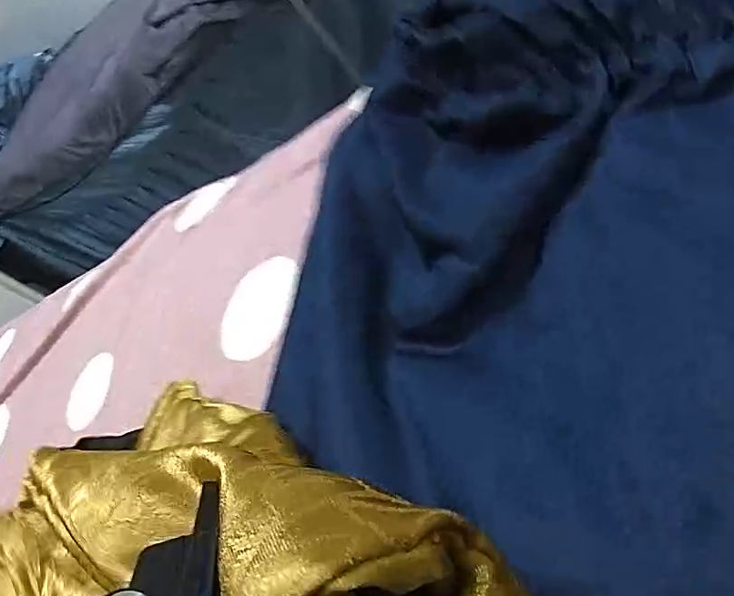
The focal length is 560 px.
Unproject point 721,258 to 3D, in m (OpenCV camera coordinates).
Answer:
(0.096, -0.013, 0.128)

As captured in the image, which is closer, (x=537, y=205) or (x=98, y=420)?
(x=537, y=205)

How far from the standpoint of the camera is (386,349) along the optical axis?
0.177 metres

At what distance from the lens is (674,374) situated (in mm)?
125

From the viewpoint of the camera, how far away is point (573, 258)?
0.157 meters

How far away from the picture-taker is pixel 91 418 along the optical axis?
16.46 inches

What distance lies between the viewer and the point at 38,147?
45.83 inches

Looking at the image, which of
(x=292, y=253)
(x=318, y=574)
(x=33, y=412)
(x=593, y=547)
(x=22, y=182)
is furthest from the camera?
(x=22, y=182)

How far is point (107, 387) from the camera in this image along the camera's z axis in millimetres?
426

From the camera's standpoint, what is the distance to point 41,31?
168.9 centimetres

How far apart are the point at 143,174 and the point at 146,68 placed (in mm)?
355

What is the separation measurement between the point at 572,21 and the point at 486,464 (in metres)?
0.144

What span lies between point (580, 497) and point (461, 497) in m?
0.033

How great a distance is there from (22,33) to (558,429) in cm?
235.0

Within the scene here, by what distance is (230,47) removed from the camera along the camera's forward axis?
776 mm

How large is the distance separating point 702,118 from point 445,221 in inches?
3.75

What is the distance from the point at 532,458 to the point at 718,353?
0.056 metres

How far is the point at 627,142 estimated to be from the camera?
0.156 m

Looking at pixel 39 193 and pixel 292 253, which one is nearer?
pixel 292 253

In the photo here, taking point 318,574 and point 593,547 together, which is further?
point 593,547

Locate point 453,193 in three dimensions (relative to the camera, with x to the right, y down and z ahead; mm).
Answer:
(30, -36, 187)

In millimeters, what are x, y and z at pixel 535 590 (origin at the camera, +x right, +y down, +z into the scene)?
(44, 68, 117)

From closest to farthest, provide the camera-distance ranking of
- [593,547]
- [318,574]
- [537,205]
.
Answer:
1. [318,574]
2. [593,547]
3. [537,205]
